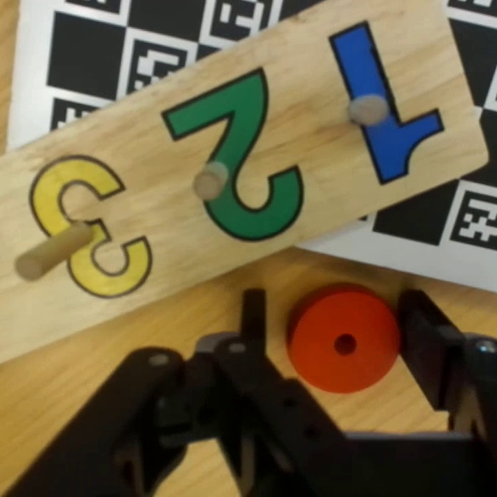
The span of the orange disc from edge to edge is 3.6 centimeters.
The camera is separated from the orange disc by 16.6 centimeters.
